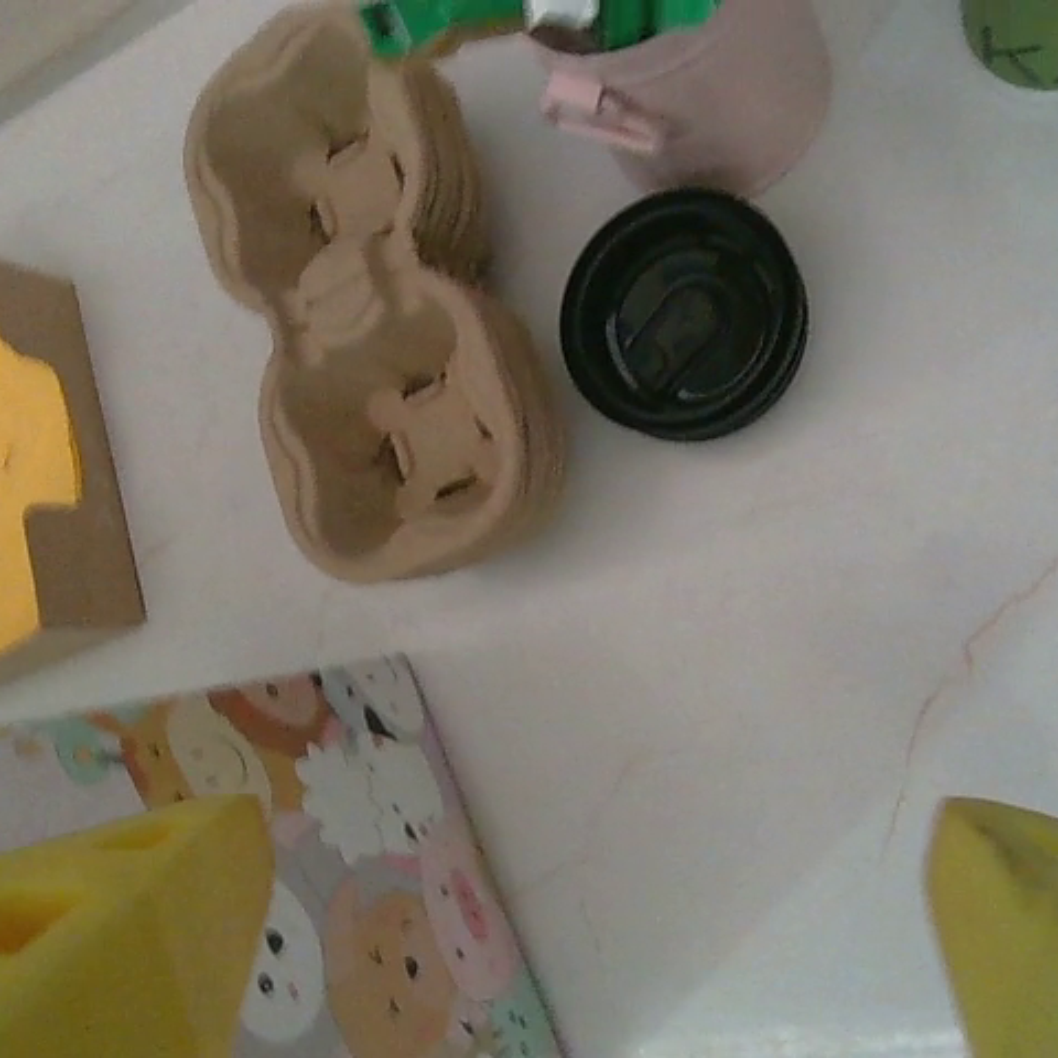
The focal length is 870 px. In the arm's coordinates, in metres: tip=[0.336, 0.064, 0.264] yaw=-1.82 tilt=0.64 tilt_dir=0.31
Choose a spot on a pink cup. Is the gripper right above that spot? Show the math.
Pink cup: at (717, 104)
Spot straight below the gripper: (844, 660)
Gap right in the picture ≈ -0.028 m
Gap up in the picture ≈ 0.181 m
Picture right, in the arm's axes = (cos(yaw), sin(yaw)) = (cos(-1.82), sin(-1.82)) = (-0.247, -0.969)
Picture up, in the arm's axes = (-sin(yaw), cos(yaw)) = (0.969, -0.247)
Move = gap right · picture right + gap up · picture up = -0.028 · (-0.247, -0.969) + 0.181 · (0.969, -0.247) = (0.182, -0.018) m
Target = tip + move = (0.336, 0.064) + (0.182, -0.018) = (0.518, 0.046) m
Distance to move = √(0.182² + (-0.018)²) = 0.183 m
Lined up (within 0.02 m)? 0.183 ≥ 0.02, so no
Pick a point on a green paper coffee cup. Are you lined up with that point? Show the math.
Green paper coffee cup: at (1056, 45)
Spot straight below the gripper: (844, 660)
Gap right in the picture ≈ 0.072 m
Gap up in the picture ≈ 0.196 m
Picture right, in the arm's axes = (cos(yaw), sin(yaw)) = (cos(-1.82), sin(-1.82)) = (-0.247, -0.969)
Picture up, in the arm's axes = (-sin(yaw), cos(yaw)) = (0.969, -0.247)
Move = gap right · picture right + gap up · picture up = 0.072 · (-0.247, -0.969) + 0.196 · (0.969, -0.247) = (0.172, -0.118) m
Target = tip + move = (0.336, 0.064) + (0.172, -0.118) = (0.508, -0.054) m
Distance to move = √(0.172² + (-0.118)²) = 0.209 m
Lined up (within 0.02 m)? 0.209 ≥ 0.02, so no
